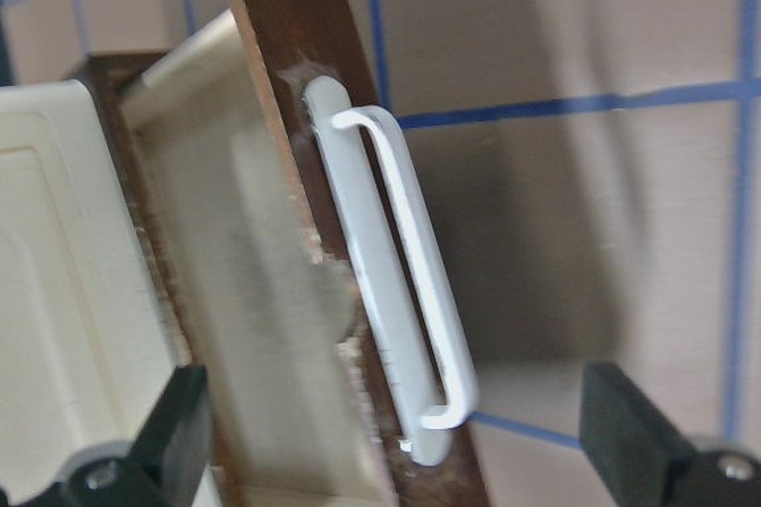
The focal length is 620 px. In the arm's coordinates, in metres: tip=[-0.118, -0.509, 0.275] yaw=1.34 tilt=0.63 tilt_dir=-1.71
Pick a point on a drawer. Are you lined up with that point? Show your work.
Drawer: pixel (208, 126)
Spot straight below the gripper: (642, 194)
Offset right in the picture ~ -0.220 m
Offset up in the picture ~ 0.041 m
Picture right, in the arm's axes = (cos(yaw), sin(yaw)) = (cos(1.34), sin(1.34)) = (0.229, 0.973)
Picture up, in the arm's axes = (-sin(yaw), cos(yaw)) = (-0.973, 0.229)
Move = offset right * picture right + offset up * picture up = -0.220 * (0.229, 0.973) + 0.041 * (-0.973, 0.229) = (-0.090, -0.205) m
New position = tip + move = (-0.118, -0.509) + (-0.090, -0.205) = (-0.208, -0.714) m
Distance to move = sqrt((-0.090)**2 + (-0.205)**2) = 0.224 m
Lined up (within 0.02 m)? 0.224 >= 0.02, so no
